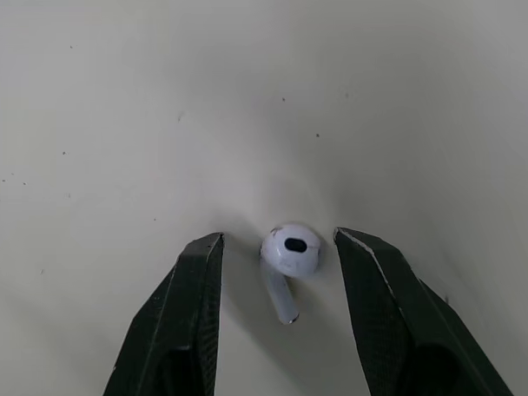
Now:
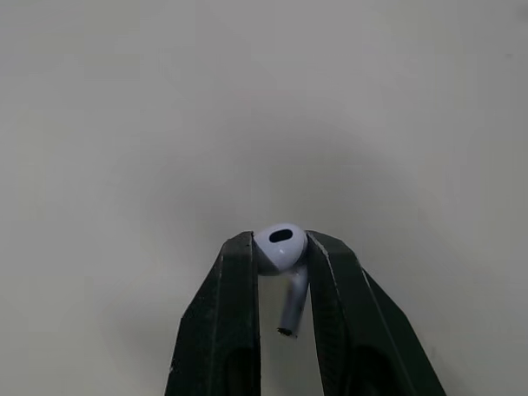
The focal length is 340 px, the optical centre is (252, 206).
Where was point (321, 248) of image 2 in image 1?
on the gripper
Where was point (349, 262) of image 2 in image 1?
on the gripper
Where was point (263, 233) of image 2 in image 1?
moved
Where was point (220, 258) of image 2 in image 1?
on the gripper
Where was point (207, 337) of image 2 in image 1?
on the gripper
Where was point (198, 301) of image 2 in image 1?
on the gripper
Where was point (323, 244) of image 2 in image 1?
on the gripper
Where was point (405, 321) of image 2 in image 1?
on the gripper
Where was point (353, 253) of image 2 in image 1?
on the gripper
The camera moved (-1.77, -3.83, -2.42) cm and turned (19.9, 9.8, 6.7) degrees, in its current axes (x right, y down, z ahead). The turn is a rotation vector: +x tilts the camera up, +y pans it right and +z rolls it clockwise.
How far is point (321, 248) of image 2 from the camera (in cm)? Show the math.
Match in image 1: it moves with the camera, so can't triangulate
Estimated depth ≈ 8.1 cm
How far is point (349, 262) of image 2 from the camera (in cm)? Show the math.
Match in image 1: it moves with the camera, so can't triangulate
Estimated depth ≈ 7.5 cm
